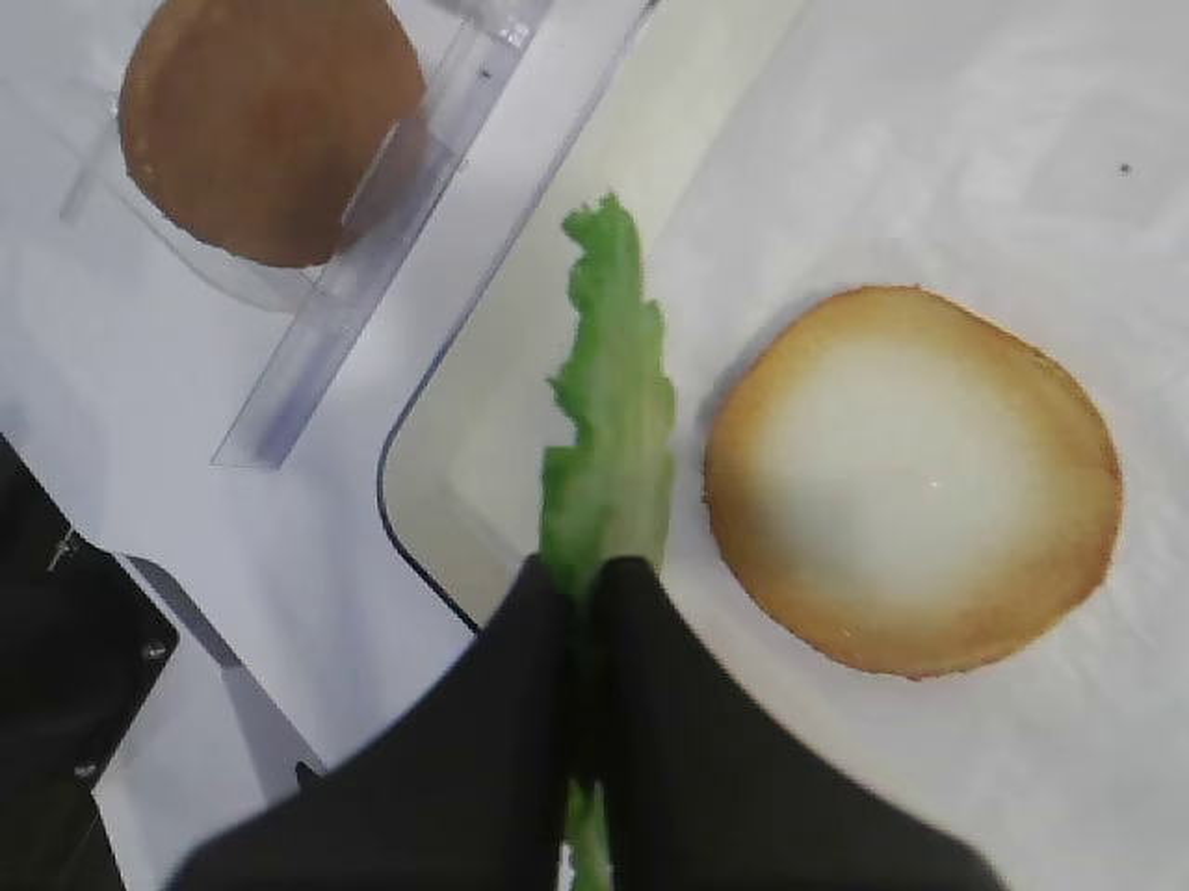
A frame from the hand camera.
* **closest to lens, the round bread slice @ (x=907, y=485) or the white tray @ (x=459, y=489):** round bread slice
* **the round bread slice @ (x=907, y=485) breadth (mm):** 94
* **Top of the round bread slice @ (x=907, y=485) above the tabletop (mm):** 22
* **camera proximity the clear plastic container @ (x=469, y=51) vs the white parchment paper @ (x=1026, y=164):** white parchment paper
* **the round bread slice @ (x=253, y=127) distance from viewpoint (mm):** 268
